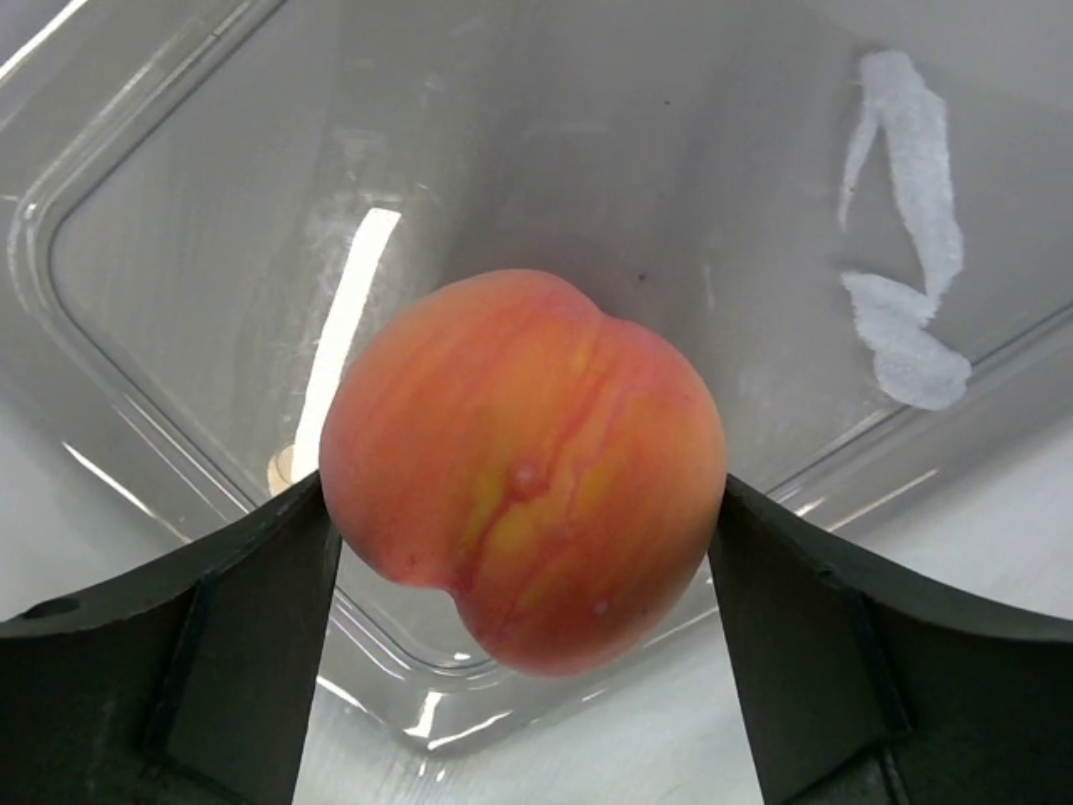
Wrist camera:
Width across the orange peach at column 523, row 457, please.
73 millimeters
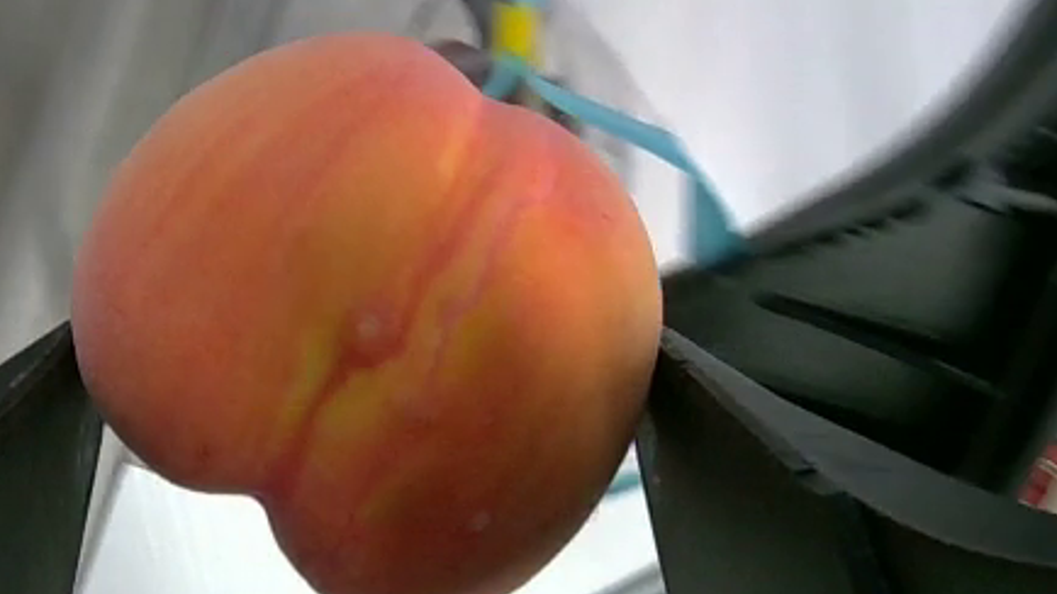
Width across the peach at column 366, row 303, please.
73 millimeters
